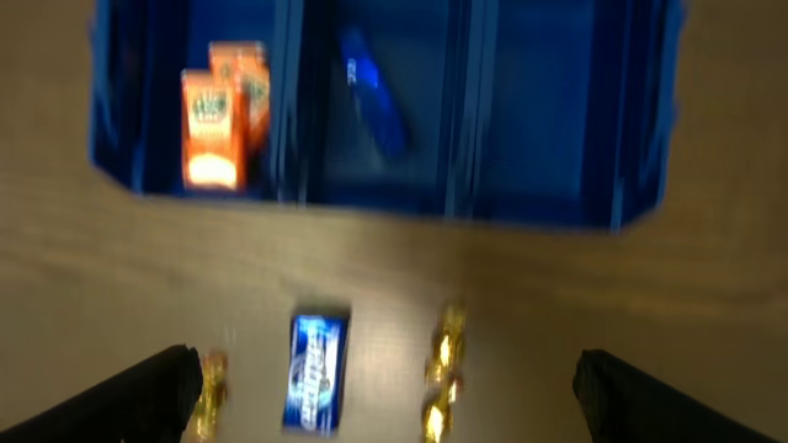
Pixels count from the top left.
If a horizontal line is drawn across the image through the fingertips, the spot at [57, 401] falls below it.
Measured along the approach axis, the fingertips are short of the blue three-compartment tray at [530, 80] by 227 millimetres.
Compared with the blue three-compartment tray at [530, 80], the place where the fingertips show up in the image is lower.
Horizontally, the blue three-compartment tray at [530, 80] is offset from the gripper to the right.
